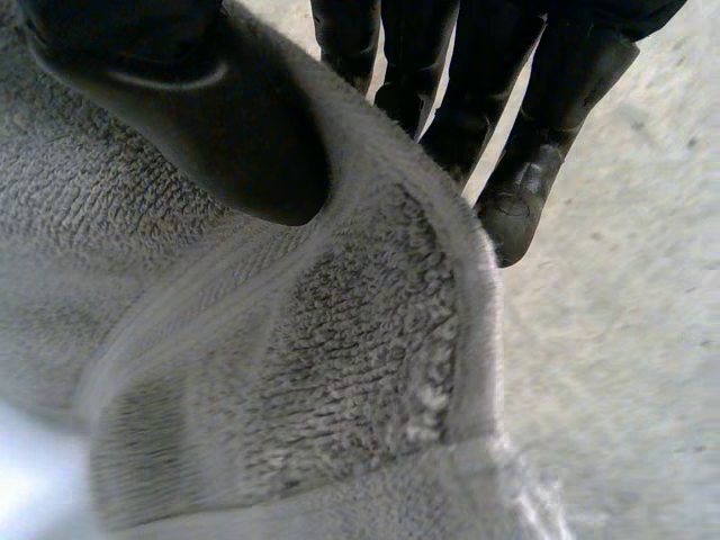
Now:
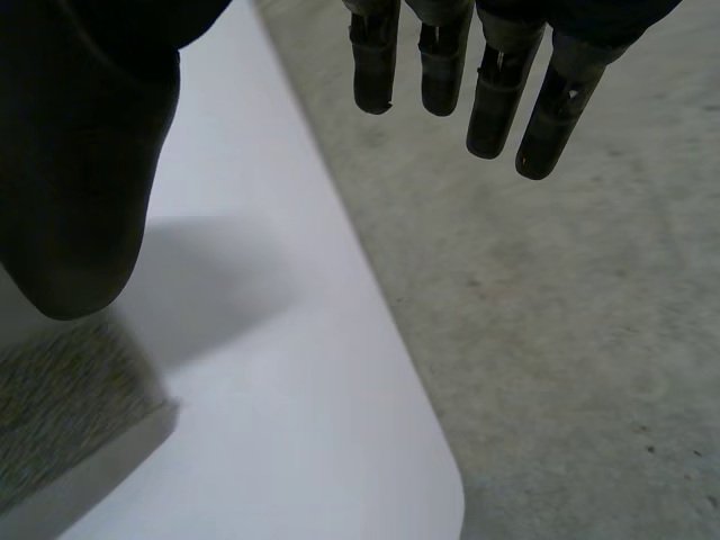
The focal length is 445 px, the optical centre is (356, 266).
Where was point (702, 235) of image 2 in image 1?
[539, 316]
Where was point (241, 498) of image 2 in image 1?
out of view
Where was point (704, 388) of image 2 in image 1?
[574, 424]
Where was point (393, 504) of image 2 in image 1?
out of view
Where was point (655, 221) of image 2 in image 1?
[507, 311]
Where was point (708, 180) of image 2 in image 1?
[531, 280]
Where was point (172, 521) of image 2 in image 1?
out of view
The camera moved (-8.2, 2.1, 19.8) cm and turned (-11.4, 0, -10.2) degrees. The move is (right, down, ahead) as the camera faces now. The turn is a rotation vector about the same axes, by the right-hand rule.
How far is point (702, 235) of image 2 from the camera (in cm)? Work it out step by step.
In image 1: (539, 316)
Lens distortion: small
With the camera's turn undone = (539, 316) rotated by (11.4, 0, 10.2) degrees = (533, 259)
Disparity in x = 533 - 702 = -169 px
Pixels from centre = 533 - 356 = 177 px
Depth = (focal length * move right - pixels from centre * move ahead) / disparity = (445 * (-8.2) - 177 * 19.8) / (-169) = (-3649 - 3504.6) / (-169) = -7153.6 / (-169) = 42.3 cm
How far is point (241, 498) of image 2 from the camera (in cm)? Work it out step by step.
In image 1: out of view, so can't triangulate
Depth ≈ 24.2 cm
